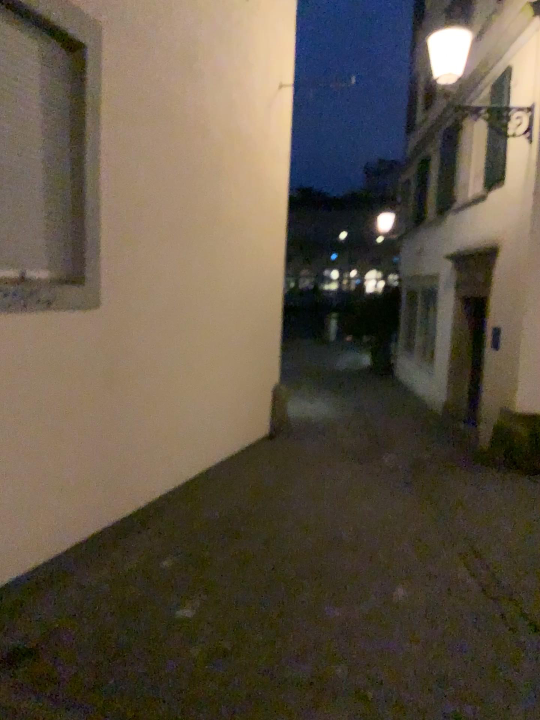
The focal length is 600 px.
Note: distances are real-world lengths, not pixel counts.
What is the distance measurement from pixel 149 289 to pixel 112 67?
1396mm

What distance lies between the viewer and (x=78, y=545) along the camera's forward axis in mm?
3598

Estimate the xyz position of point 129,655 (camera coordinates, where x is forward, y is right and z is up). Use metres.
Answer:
(2.51, -0.58, -1.26)

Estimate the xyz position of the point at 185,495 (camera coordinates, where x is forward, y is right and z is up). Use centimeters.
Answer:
(483, -67, -114)

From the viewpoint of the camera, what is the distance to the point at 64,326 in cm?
323

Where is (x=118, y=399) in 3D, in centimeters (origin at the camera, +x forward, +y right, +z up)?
(387, -97, -30)

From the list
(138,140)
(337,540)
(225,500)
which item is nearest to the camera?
(138,140)

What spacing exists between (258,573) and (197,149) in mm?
3237

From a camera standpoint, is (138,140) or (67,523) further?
(138,140)

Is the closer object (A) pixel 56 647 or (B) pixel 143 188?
(A) pixel 56 647

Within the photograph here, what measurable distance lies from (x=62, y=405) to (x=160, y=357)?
1.23 meters

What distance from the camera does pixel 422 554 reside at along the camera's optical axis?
3.98m

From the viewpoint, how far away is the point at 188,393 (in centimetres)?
500

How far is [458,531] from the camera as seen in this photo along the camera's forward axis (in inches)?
177

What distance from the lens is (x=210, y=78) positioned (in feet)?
16.4

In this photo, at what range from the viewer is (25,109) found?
2.94m

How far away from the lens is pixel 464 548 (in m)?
4.14

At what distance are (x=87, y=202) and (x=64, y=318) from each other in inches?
26.8

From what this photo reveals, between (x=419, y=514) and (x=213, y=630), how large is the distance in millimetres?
2559

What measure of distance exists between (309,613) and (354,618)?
0.73ft

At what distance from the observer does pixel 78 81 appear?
10.7ft

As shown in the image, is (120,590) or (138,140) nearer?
(120,590)

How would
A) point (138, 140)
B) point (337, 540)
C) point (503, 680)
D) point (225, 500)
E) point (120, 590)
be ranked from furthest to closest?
point (225, 500)
point (337, 540)
point (138, 140)
point (120, 590)
point (503, 680)
